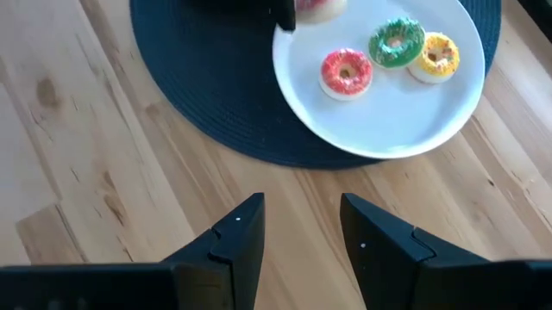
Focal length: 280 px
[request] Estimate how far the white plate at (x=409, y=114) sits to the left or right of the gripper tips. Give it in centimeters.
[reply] 11.0 cm to the right to line up with the white plate at (x=409, y=114).
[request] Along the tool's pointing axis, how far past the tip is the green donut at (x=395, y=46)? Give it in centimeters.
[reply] About 17.4 cm along the axis.
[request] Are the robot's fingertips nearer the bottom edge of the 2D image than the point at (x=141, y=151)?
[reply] Yes.
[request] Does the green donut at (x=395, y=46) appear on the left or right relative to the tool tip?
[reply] That's right.
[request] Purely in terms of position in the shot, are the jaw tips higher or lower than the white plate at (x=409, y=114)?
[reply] In the shot, the jaw tips appear lower than the white plate at (x=409, y=114).
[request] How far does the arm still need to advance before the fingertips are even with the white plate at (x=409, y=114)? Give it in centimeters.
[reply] I'd say 16.5 cm.
